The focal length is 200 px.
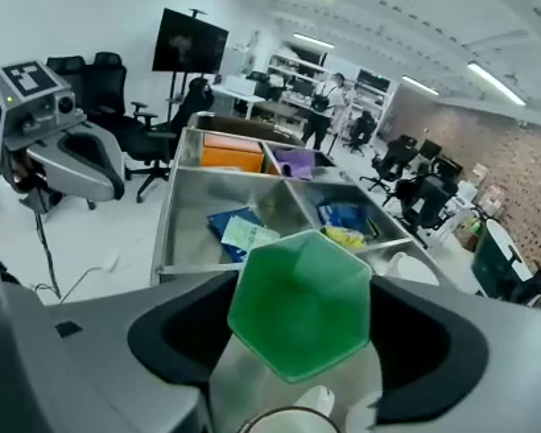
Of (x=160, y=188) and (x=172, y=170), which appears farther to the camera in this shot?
(x=160, y=188)

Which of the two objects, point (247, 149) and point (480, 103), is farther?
point (480, 103)

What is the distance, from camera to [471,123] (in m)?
2.662

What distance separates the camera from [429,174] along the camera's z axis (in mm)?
1669

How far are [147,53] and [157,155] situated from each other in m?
1.570

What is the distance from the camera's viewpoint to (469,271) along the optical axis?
6.575ft

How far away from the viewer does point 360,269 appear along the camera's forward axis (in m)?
0.087

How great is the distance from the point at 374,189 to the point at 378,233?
3.096 m

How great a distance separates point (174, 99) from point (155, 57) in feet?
2.102

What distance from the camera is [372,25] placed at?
2.311 m

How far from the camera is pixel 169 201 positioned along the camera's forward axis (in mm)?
281

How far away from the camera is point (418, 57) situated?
256.2 cm

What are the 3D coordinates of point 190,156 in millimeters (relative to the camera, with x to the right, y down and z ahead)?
(-225, -159, 529)

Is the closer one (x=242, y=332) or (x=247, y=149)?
(x=242, y=332)

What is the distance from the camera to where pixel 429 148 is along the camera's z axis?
147.15 inches

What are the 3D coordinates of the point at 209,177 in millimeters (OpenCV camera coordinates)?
(-118, -71, 375)

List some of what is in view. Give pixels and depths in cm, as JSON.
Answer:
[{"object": "green cup", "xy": [296, 309], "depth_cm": 9.2}]

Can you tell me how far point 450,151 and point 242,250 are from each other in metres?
5.352
